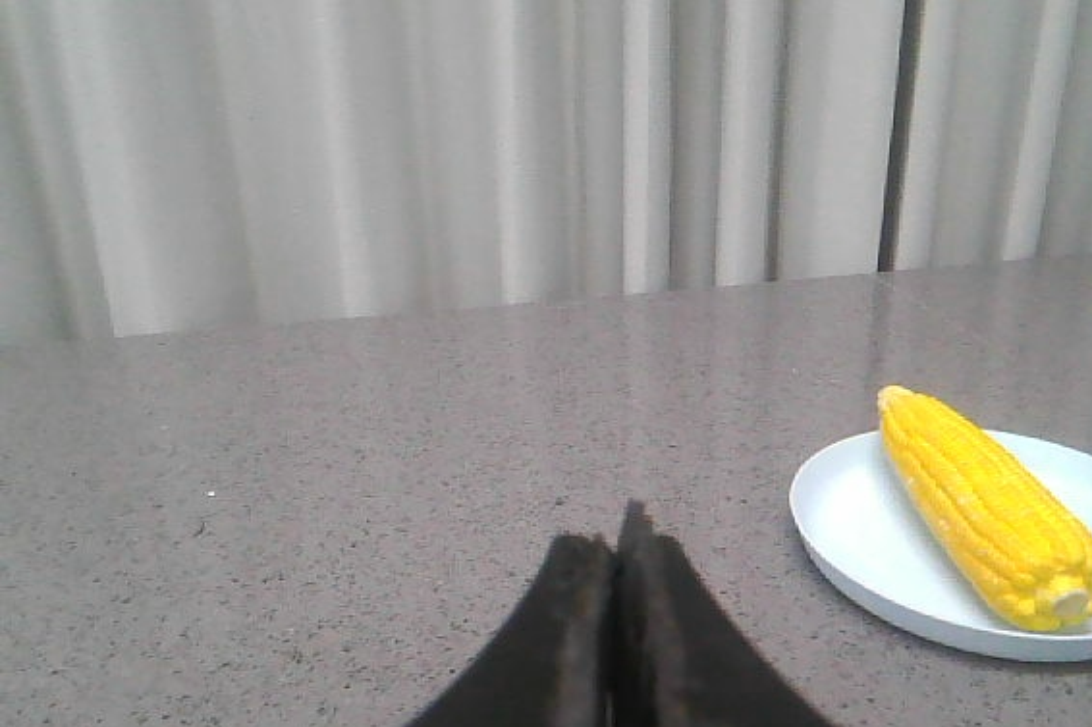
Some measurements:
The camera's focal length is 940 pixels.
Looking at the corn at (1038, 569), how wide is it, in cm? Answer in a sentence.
The true width of the corn at (1038, 569) is 5.2 centimeters.

